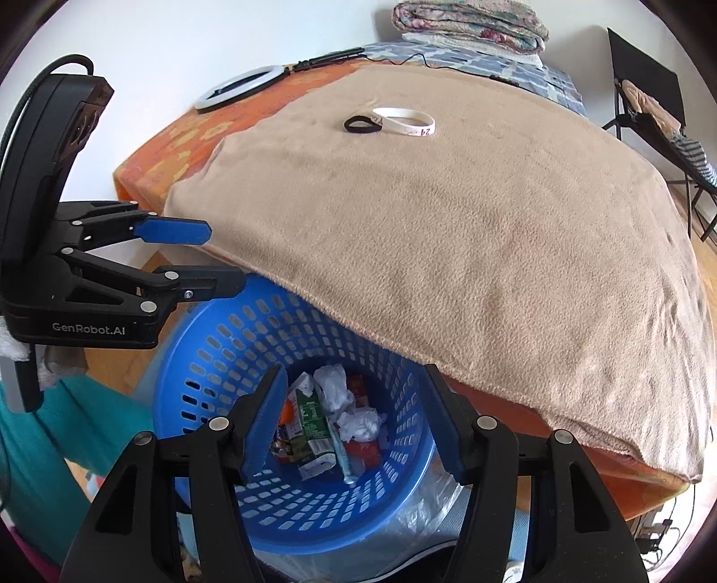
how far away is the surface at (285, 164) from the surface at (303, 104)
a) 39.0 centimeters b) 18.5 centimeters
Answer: b)
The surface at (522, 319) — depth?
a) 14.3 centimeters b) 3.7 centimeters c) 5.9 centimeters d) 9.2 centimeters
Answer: a)
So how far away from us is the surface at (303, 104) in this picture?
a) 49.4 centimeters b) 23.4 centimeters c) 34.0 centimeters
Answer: c)
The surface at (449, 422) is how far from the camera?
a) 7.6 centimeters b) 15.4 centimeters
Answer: a)
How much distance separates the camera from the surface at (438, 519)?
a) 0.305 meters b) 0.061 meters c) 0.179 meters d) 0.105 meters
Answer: a)
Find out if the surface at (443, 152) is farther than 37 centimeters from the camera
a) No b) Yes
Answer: a)
